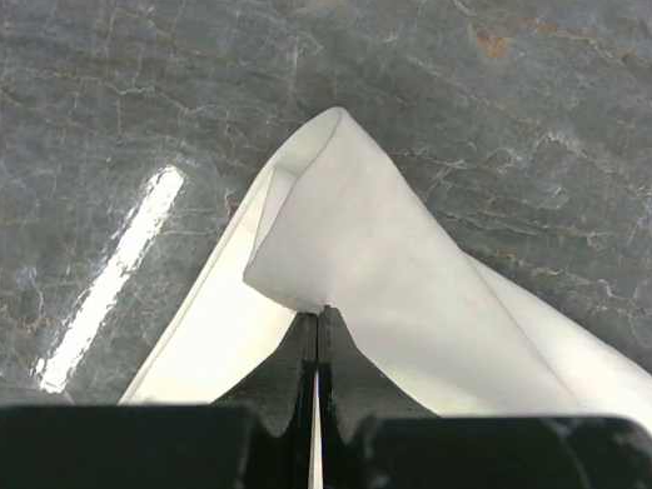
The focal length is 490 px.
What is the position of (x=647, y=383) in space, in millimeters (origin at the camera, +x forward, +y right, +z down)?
(243, 162, 70)

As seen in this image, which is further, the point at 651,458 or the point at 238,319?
the point at 238,319

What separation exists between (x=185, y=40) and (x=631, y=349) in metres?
0.266

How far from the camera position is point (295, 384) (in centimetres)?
8.7

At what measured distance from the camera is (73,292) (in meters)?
0.205

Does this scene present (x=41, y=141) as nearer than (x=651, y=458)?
No

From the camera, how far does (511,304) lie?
231mm

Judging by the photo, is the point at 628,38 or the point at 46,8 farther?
the point at 628,38

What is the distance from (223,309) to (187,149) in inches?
2.77

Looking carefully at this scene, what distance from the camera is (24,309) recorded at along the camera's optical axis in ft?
0.663

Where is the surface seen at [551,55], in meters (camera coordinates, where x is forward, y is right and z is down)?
(0.229, 0.104, -0.088)

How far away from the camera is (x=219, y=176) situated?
210mm

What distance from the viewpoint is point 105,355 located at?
21.0cm

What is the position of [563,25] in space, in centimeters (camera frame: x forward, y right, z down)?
(22.8, 11.0, -10.1)

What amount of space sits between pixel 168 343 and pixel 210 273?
0.119 feet

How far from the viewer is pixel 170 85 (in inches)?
7.94

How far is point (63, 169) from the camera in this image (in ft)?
0.651

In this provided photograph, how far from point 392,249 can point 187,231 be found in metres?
0.088

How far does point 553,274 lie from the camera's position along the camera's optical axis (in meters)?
0.244

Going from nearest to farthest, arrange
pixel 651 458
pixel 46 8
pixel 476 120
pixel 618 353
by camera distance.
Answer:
pixel 651 458, pixel 46 8, pixel 476 120, pixel 618 353

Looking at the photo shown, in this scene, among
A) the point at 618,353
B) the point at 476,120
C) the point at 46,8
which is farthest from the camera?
the point at 618,353

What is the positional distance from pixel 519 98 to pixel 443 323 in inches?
4.34

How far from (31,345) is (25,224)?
0.052 m
